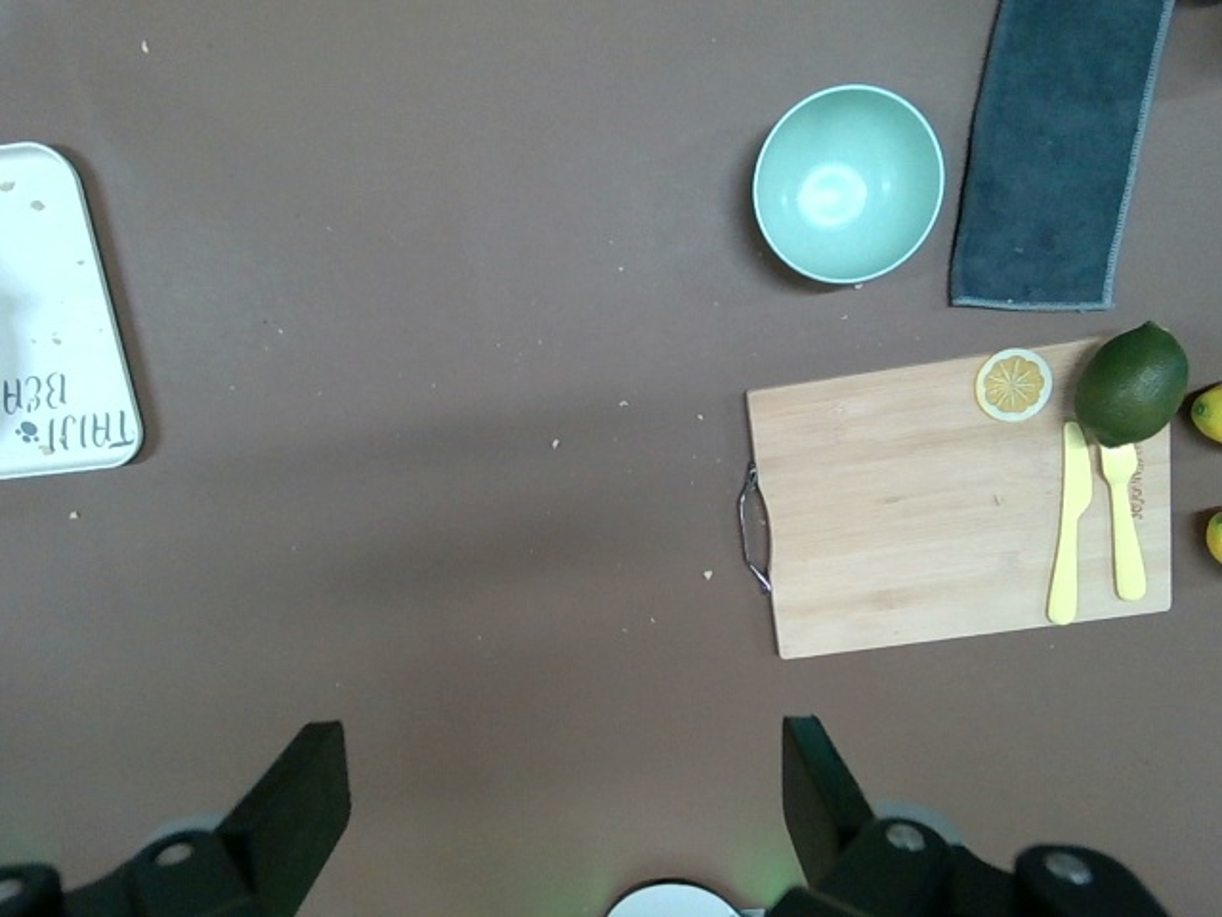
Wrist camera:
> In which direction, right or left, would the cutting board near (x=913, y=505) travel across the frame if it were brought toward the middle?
Left
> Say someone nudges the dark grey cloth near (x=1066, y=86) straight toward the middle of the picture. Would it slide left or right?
Left
